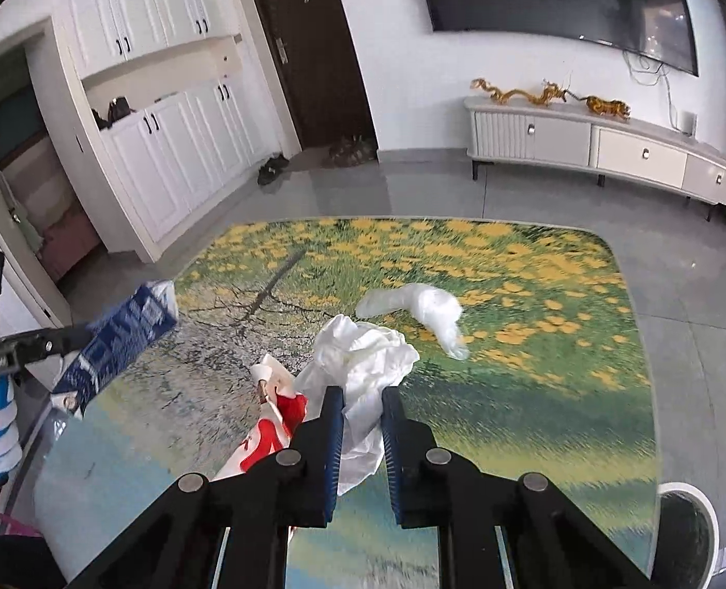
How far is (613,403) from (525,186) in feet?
4.974

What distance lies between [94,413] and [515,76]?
78.31 inches

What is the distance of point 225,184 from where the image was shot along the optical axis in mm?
2177

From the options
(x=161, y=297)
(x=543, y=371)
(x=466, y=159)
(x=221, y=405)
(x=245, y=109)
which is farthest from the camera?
(x=245, y=109)

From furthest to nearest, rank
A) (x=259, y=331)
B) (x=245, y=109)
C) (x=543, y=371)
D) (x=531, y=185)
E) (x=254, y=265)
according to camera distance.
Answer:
(x=245, y=109) > (x=531, y=185) > (x=254, y=265) > (x=259, y=331) > (x=543, y=371)

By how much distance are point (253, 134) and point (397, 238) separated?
254.6 cm

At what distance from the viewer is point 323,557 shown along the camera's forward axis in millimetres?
142

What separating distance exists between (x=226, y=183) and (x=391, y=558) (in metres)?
2.531

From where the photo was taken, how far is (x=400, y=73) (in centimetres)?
150.4

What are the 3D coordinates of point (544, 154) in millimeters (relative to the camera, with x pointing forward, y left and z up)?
(1267, -881, 702)

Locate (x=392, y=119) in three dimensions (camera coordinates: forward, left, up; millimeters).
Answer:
(1744, -179, 1083)

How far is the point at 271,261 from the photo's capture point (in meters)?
0.407

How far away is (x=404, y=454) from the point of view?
0.080m

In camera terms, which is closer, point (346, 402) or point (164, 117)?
point (346, 402)

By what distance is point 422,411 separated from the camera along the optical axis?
209 mm

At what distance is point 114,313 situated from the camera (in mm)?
166

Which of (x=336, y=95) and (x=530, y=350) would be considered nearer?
(x=530, y=350)

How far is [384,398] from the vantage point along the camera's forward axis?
0.110 m

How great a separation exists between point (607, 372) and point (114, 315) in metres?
0.358

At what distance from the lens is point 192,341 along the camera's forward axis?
1.058 ft

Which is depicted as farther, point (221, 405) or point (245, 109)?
point (245, 109)

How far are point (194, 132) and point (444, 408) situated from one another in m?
2.371

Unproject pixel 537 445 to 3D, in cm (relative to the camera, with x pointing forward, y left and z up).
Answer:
(16.7, -11.3, -9.5)
